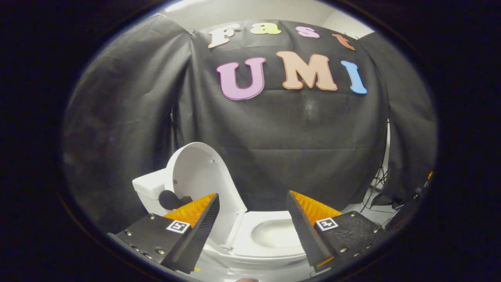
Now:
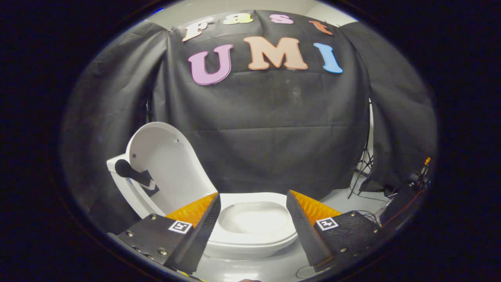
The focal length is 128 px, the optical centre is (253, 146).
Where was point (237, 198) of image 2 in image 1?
[265, 216]
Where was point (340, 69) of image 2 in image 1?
[365, 90]
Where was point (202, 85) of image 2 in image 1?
[233, 99]
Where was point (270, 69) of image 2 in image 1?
[303, 89]
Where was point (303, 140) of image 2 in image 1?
[329, 161]
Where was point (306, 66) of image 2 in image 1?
[336, 87]
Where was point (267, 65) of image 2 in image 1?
[300, 84]
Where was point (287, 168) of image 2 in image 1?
[312, 187]
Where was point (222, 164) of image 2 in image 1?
[248, 181]
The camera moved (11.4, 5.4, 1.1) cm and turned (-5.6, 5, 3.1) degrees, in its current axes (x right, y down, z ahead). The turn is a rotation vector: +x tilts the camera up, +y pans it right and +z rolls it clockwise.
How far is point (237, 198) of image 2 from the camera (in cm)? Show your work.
Same point in image 1: (265, 216)
Lens distortion: too large to triangulate
Depth ≈ 52.0 cm
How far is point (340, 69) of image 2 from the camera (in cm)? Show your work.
Same point in image 1: (365, 90)
Lens distortion: too large to triangulate
Depth ≈ 55.4 cm
